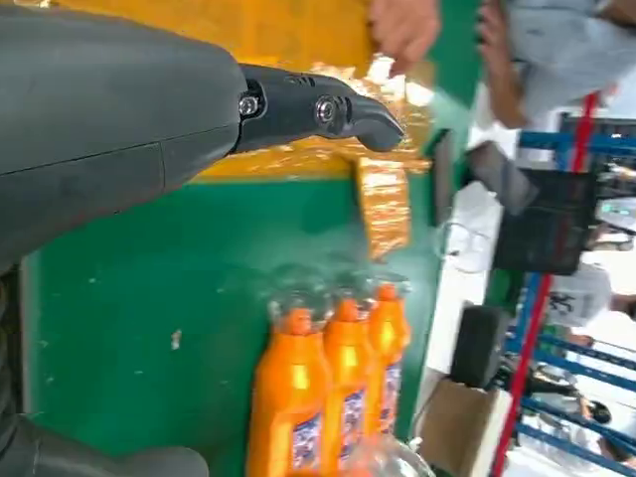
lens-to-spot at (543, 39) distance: 0.677 metres
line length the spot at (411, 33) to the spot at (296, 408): 0.400 metres
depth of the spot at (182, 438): 0.359 metres
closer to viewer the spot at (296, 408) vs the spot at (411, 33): the spot at (296, 408)
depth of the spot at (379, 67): 0.473 metres
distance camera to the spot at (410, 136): 0.580 metres
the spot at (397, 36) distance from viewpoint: 0.452 metres
